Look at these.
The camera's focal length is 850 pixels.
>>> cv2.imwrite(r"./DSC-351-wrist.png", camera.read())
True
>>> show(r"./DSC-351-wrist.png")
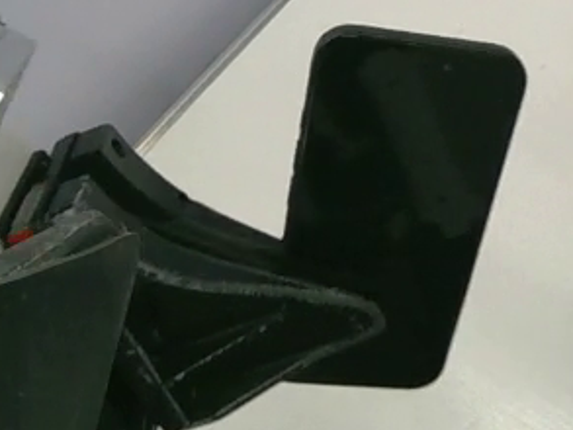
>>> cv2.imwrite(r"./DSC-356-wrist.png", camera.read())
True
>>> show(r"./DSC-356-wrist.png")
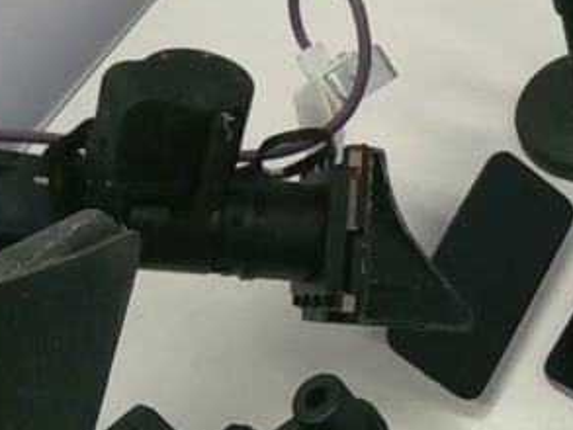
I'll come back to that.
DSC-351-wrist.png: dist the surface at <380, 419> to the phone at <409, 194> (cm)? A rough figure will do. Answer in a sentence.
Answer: I'd say 33 centimetres.
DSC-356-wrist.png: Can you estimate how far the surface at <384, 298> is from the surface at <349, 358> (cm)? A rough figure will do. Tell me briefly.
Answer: Around 11 centimetres, point to point.
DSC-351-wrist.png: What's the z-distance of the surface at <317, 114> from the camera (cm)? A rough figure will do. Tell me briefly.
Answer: About 27 centimetres from the camera.
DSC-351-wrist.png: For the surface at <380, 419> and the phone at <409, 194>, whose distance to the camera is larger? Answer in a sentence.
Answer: The surface at <380, 419> is deeper.
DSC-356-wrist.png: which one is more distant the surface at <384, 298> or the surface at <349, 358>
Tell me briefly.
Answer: The surface at <349, 358>.
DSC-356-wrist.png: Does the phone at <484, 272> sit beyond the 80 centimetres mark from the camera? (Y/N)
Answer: N
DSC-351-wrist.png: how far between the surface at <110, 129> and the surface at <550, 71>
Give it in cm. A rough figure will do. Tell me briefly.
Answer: Somewhere around 46 centimetres.
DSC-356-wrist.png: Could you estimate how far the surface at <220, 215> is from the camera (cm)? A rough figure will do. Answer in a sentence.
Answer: That's 45 centimetres.
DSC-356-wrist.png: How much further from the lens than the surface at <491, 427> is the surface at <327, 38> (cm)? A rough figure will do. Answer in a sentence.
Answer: The surface at <327, 38> is 24 centimetres farther back.
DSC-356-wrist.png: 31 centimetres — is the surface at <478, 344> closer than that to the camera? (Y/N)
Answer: N
